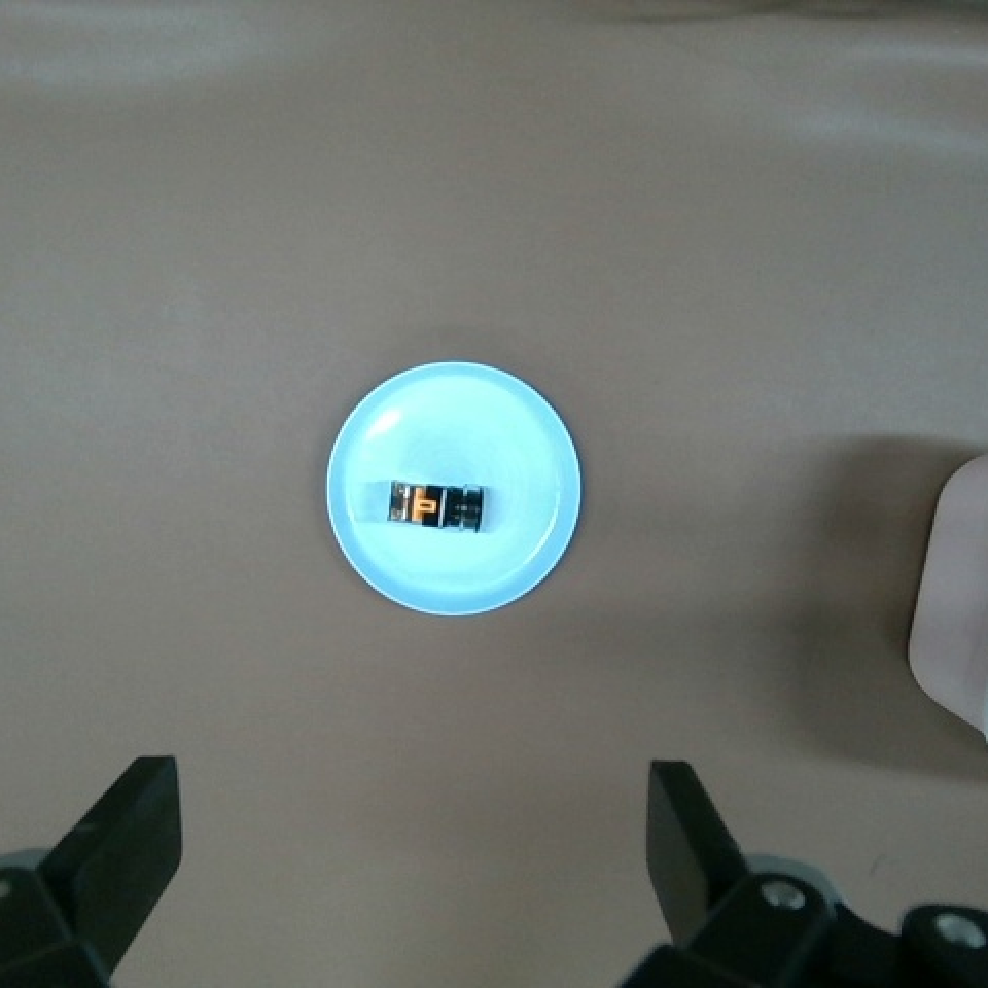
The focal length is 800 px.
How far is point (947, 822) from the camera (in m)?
0.627
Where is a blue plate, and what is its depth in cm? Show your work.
Location: (441, 422)
Edges: (328, 488), (579, 488)
Size in the image = 579 − 328 = 251 px
Physical size ≈ 18.6 cm
Depth = focal length × physical size / size in the image = 800 × 18.6 / 251 = 59.3 cm
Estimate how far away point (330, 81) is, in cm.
58.3
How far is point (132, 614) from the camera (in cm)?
61.1
